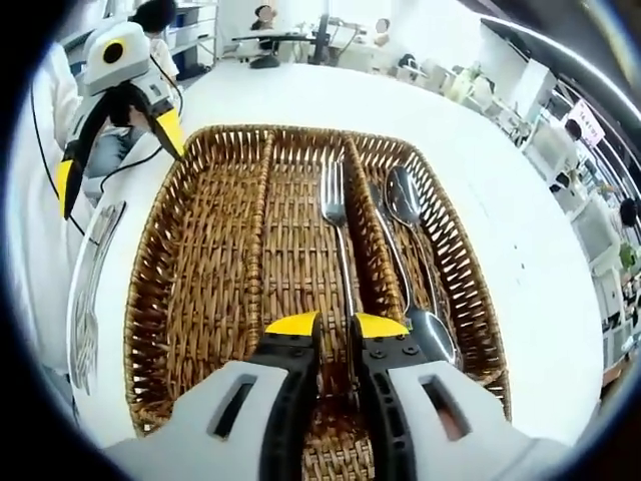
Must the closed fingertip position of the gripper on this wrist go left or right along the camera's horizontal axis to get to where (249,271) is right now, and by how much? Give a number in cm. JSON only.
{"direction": "left", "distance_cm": 5.9}

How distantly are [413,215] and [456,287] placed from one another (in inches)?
3.36

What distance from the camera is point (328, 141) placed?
21.5 centimetres

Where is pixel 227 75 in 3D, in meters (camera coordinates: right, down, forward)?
(-0.279, -0.409, 0.421)

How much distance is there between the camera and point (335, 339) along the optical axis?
0.461ft

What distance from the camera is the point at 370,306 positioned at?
0.484 ft

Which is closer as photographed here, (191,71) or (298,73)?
(298,73)

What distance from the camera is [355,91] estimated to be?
425 mm

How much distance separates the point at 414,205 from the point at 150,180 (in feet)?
1.023

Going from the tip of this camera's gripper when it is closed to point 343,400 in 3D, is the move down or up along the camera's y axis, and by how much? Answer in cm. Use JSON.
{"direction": "down", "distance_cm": 6.7}

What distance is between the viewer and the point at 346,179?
21.3cm

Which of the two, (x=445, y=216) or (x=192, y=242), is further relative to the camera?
(x=445, y=216)

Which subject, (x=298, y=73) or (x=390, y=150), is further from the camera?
(x=298, y=73)

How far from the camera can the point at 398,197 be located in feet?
0.699

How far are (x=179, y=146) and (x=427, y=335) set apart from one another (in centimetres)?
23.8

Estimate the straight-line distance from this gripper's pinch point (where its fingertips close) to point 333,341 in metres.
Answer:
0.032

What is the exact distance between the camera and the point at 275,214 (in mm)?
191

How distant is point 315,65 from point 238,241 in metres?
0.649

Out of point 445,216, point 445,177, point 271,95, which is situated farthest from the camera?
point 271,95

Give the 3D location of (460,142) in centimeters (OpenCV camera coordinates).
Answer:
(28.9, -18.6, 38.5)

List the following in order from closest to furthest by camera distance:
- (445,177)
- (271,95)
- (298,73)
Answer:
1. (445,177)
2. (271,95)
3. (298,73)

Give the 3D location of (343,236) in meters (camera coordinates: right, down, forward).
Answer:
(0.011, 0.010, 0.187)

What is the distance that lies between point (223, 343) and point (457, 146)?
1.598 ft

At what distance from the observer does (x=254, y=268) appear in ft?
0.388

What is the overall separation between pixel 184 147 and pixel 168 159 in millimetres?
124

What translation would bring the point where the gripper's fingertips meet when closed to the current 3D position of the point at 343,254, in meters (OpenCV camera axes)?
(-0.001, -0.032, 0.050)

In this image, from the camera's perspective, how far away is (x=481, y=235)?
0.779ft
